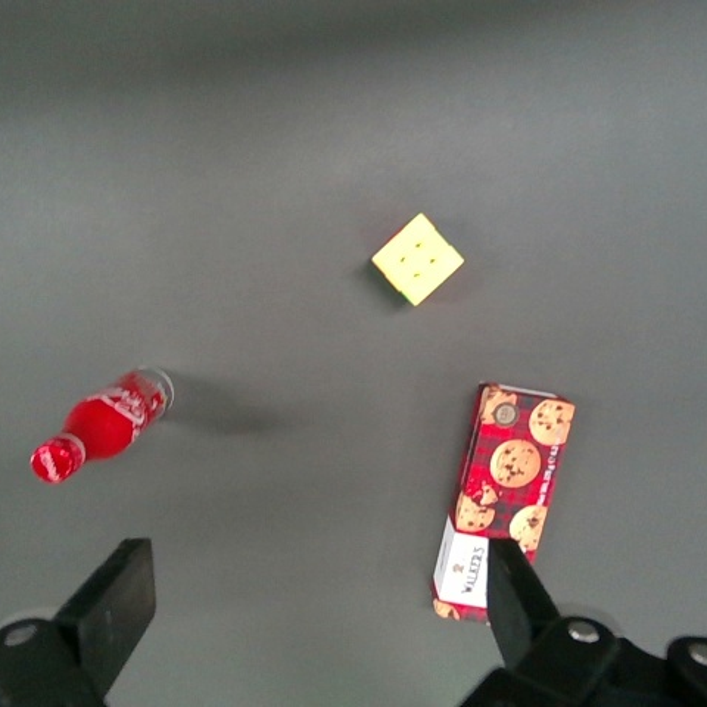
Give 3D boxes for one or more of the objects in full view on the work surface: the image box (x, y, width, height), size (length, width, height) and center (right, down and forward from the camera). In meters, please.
red soda bottle: [31, 368, 143, 115]; [0.047, 0.041, 0.183]; [-0.195, 0.051, 0.467] m

